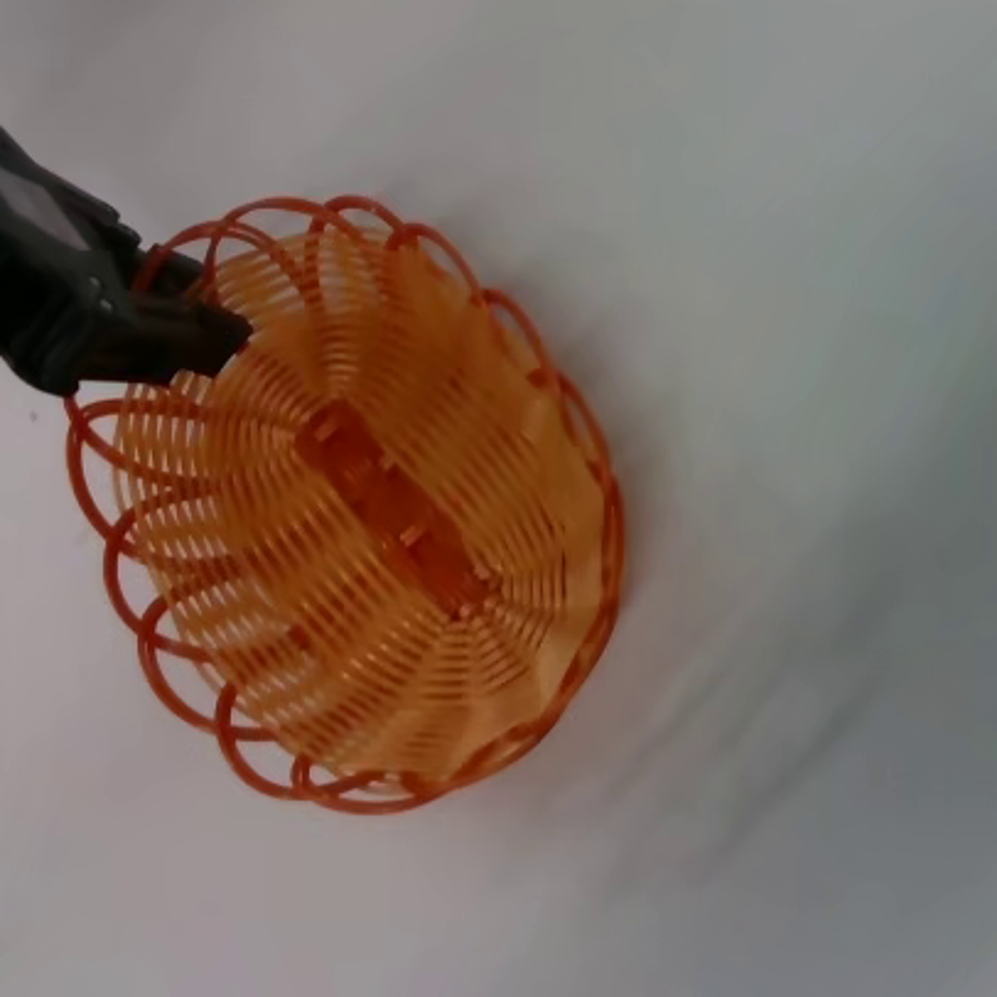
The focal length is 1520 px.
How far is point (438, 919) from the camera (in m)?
0.339
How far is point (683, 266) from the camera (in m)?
0.349
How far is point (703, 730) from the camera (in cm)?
33.4
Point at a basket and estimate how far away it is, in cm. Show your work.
Pixel: (367, 519)
Endpoints: (114, 611), (574, 388)
Span in pixels = sqrt((574 - 114)**2 + (611 - 388)**2) = 511 px
Real span ~ 11.7 cm
Depth = focal length * real span / span in pixels = 1520 * 11.7 / 511 = 34.8 cm
